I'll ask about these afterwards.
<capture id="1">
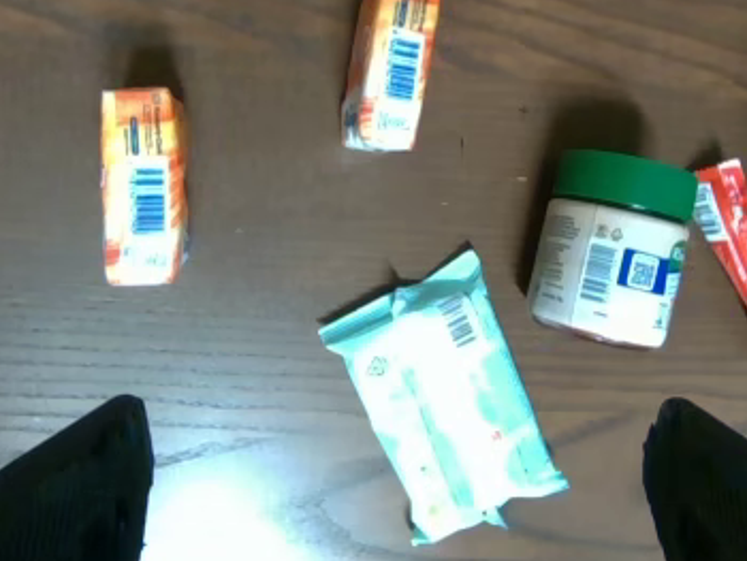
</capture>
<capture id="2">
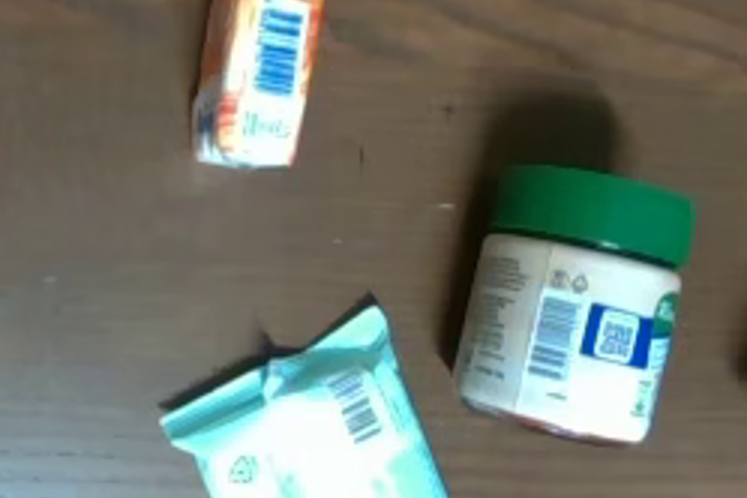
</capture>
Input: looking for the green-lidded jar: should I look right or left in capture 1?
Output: right
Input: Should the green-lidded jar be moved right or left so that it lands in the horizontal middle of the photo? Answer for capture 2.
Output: left
